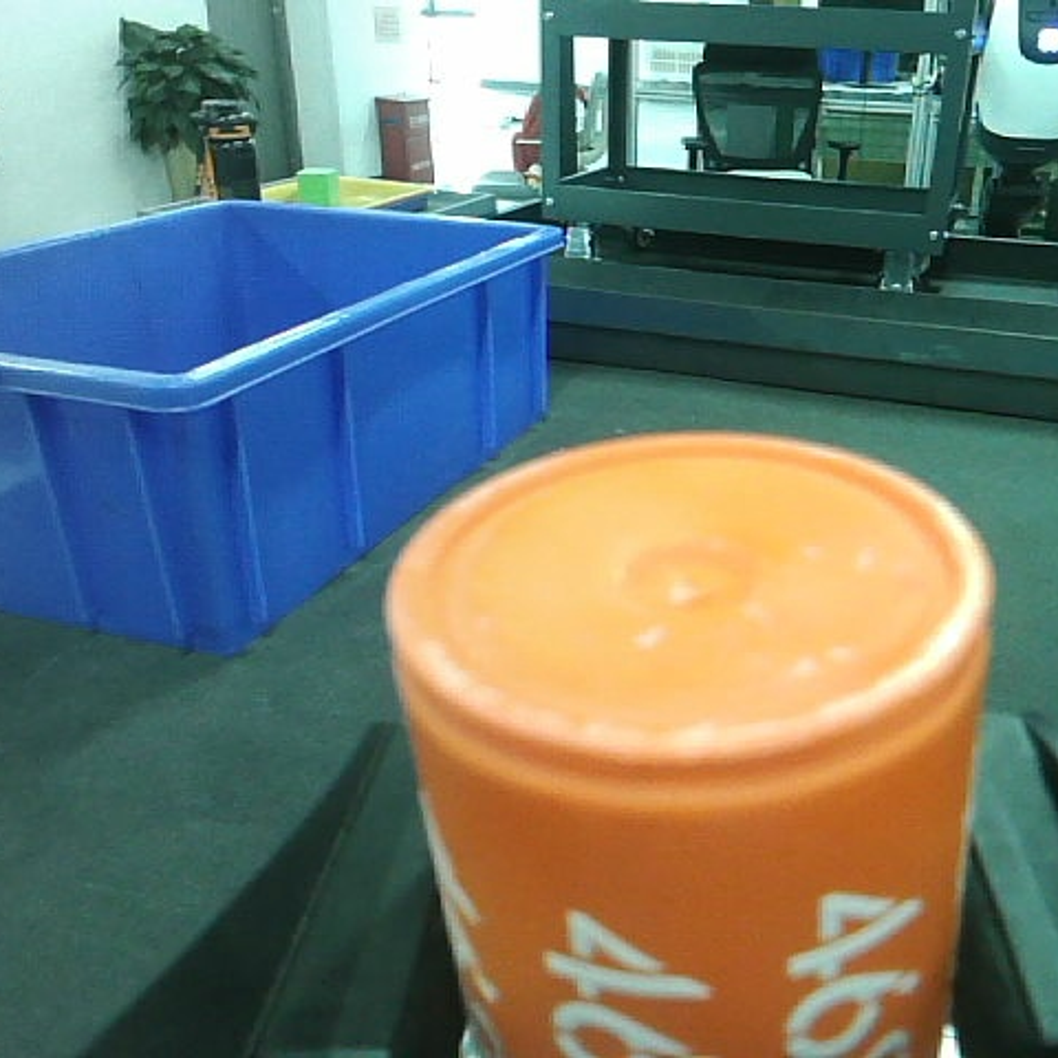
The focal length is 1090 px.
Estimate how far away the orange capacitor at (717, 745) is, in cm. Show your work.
Actual size ≈ 4.1 cm
Edges: (413, 745), (979, 745)
Apparent size = 979 − 413 = 566 px
Depth = focal length × actual size / apparent size = 1090 × 4.1 / 566 = 7.9 cm
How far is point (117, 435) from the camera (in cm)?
57.2
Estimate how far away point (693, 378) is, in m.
1.144
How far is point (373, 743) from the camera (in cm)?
10.5
